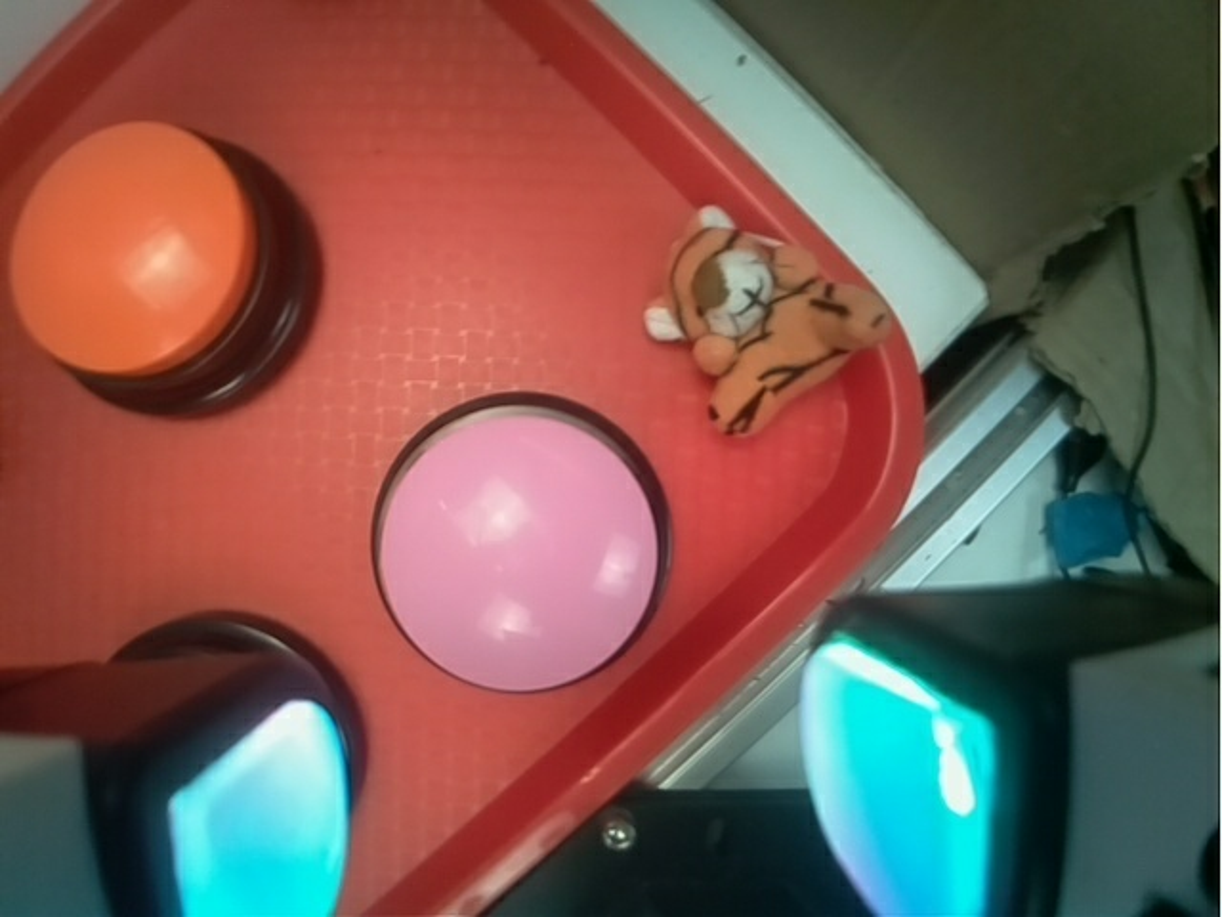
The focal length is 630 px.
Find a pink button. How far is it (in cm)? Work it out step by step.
Location: (518, 543)
Opposite edges: (521, 394), (521, 692)
Apparent size = 692 - 394 = 298 px
True size ≈ 7.9 cm
Distance from the camera = focal length · true size / apparent size = 630 · 7.9 / 298 = 16.7 cm
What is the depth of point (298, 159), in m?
0.195
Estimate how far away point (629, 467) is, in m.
0.166
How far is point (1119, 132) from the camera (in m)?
0.141
